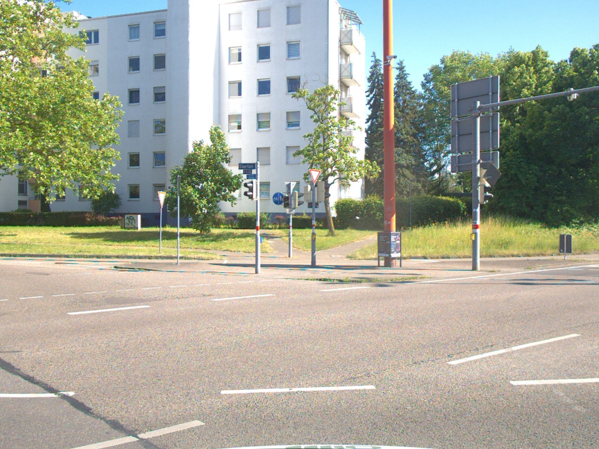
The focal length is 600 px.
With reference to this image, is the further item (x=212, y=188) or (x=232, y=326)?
(x=212, y=188)

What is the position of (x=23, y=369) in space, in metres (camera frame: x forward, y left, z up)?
(6.87, 3.12, -1.57)

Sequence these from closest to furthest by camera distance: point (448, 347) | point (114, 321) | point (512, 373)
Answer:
point (512, 373), point (448, 347), point (114, 321)

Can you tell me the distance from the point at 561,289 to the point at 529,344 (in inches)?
287

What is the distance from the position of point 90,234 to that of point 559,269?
1268 inches

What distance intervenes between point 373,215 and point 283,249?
11.1m

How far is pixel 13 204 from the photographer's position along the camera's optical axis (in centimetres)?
5698

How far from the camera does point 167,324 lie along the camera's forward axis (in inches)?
383

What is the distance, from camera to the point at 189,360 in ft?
23.6

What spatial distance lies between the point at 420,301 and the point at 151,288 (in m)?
6.74

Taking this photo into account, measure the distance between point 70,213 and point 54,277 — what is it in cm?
3596

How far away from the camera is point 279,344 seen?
317 inches

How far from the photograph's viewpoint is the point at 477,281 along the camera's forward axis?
16799mm

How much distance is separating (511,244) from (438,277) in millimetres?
16998

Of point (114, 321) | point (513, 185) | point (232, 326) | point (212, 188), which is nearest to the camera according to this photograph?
point (232, 326)

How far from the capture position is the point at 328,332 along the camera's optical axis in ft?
29.1

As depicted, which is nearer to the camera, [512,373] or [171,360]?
[512,373]

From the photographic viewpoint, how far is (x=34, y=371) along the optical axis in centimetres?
684

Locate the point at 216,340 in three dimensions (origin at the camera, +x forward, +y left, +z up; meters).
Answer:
(8.41, 1.16, -1.54)

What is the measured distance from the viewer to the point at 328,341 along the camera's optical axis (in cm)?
814

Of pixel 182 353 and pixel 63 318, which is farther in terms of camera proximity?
pixel 63 318

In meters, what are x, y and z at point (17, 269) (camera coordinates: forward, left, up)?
(21.17, 9.87, -1.50)

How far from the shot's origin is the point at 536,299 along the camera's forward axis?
499 inches
